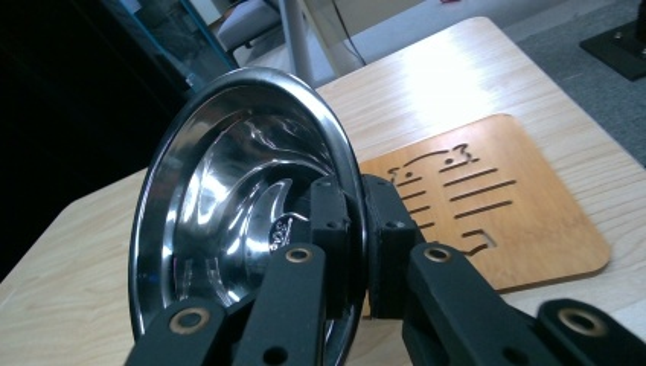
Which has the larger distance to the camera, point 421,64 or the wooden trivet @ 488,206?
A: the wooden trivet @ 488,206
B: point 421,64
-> B: point 421,64
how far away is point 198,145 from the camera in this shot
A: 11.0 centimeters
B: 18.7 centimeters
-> B: 18.7 centimeters
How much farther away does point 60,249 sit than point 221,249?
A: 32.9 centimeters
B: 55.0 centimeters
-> A: 32.9 centimeters
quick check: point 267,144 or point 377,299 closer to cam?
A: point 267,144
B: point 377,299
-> B: point 377,299
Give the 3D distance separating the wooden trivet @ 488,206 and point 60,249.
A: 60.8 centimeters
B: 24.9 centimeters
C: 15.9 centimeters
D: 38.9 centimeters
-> A: 60.8 centimeters
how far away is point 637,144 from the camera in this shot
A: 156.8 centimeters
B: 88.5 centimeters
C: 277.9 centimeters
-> B: 88.5 centimeters
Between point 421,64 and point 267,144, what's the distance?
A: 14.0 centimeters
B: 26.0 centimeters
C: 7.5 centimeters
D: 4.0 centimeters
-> B: 26.0 centimeters
